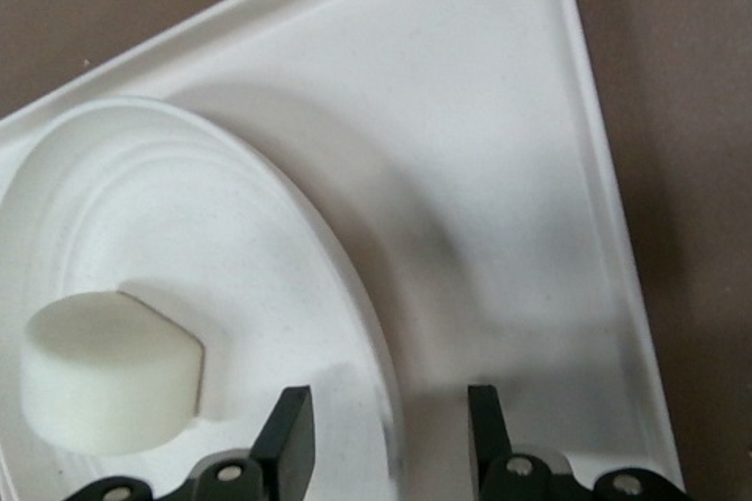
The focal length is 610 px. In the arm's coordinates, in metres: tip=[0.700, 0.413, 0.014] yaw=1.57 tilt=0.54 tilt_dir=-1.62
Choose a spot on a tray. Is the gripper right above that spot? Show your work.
Tray: pixel (404, 69)
Where the gripper would land: (388, 417)
Offset right in the picture: about 0.001 m
Offset up in the picture: about 0.094 m
Picture right, in the arm's axes = (cos(yaw), sin(yaw)) = (cos(1.57), sin(1.57)) = (0.001, 1.000)
Picture up, in the arm's axes = (-sin(yaw), cos(yaw)) = (-1.000, 0.001)
Move = offset right * picture right + offset up * picture up = 0.001 * (0.001, 1.000) + 0.094 * (-1.000, 0.001) = (-0.094, 0.001) m
Target = tip + move = (0.700, 0.413) + (-0.094, 0.001) = (0.606, 0.414) m
Distance to move = sqrt((-0.094)^2 + 0.001^2) = 0.094 m
Lined up (within 0.02 m)? 0.094 >= 0.02, so no
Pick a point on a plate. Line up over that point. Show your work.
Plate: pixel (134, 198)
Where the gripper would land: (388, 417)
Offset right in the picture: about -0.103 m
Offset up in the picture: about 0.056 m
Picture right, in the arm's axes = (cos(yaw), sin(yaw)) = (cos(1.57), sin(1.57)) = (0.001, 1.000)
Picture up, in the arm's axes = (-sin(yaw), cos(yaw)) = (-1.000, 0.001)
Move = offset right * picture right + offset up * picture up = -0.103 * (0.001, 1.000) + 0.056 * (-1.000, 0.001) = (-0.056, -0.103) m
Target = tip + move = (0.700, 0.413) + (-0.056, -0.103) = (0.644, 0.310) m
Distance to move = sqrt((-0.056)^2 + (-0.103)^2) = 0.117 m
Lined up already (within 0.02 m)? 0.117 >= 0.02, so no
